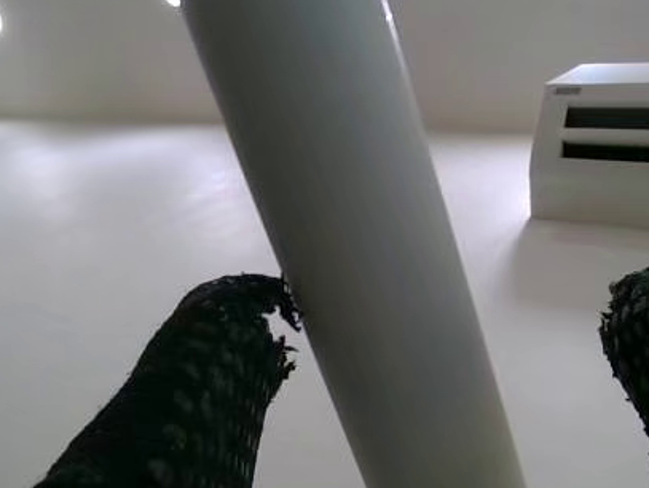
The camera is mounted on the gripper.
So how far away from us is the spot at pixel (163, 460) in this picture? 63 mm from the camera.
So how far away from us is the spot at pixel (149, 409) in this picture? 68 mm from the camera.
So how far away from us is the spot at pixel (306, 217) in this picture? 84 mm from the camera.
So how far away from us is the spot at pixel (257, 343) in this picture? 81 mm from the camera.
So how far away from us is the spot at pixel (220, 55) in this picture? 79 mm from the camera.
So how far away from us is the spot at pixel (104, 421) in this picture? 68 mm from the camera.
